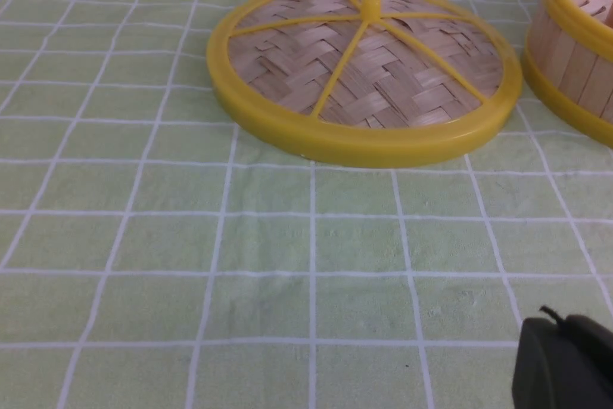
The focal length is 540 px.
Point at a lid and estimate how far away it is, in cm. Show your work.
Location: (416, 75)
Endpoints: (231, 64), (502, 64)
Size in pixels = 502 - 231 = 271 px
True size ≈ 18.5 cm
Depth = focal length * true size / size in pixels = 540 * 18.5 / 271 = 36.9 cm
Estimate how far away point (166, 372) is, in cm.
22.3
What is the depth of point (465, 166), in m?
0.329
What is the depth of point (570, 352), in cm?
9.9
